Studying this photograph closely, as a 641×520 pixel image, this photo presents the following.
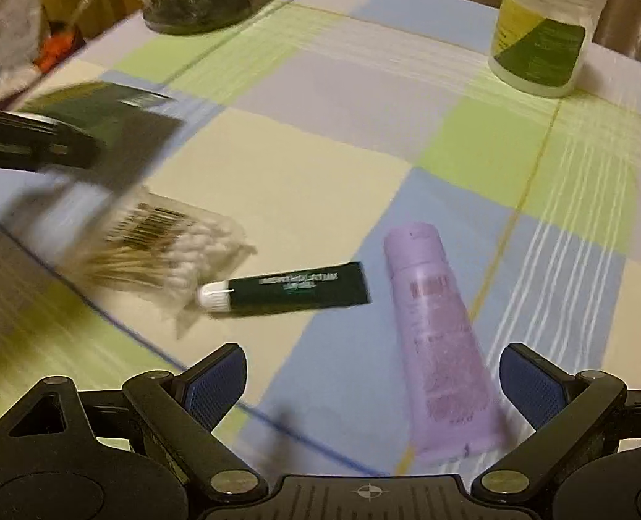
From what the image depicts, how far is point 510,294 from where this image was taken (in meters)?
0.23

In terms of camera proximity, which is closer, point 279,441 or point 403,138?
point 279,441

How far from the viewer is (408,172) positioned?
277 mm

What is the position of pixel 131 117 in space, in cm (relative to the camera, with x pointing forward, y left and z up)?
(32.1, 14.6, 10.6)

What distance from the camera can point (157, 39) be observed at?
1.279 feet

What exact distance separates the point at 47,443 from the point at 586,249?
0.27 meters

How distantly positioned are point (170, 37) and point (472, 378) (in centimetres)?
39.3

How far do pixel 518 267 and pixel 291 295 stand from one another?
122 mm

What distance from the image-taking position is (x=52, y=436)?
0.06 metres

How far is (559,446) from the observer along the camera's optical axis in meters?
0.06

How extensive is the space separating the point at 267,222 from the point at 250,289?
0.05 m

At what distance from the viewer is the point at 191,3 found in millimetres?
368

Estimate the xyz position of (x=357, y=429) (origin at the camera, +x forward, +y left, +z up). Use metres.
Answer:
(0.191, -0.015, -0.074)

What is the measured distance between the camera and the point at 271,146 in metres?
0.29

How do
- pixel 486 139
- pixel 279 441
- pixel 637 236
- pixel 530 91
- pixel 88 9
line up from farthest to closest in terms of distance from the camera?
1. pixel 88 9
2. pixel 530 91
3. pixel 486 139
4. pixel 637 236
5. pixel 279 441

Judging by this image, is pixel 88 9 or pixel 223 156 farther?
pixel 88 9

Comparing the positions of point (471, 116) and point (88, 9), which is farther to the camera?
point (88, 9)

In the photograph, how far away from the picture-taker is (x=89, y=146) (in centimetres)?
20.7

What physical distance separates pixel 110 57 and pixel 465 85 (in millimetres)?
324

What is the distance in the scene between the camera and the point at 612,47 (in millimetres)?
1040

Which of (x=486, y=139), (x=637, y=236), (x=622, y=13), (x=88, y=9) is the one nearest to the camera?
(x=637, y=236)

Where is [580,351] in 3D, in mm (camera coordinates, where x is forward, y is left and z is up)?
(203, -129, -48)

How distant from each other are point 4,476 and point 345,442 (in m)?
0.15
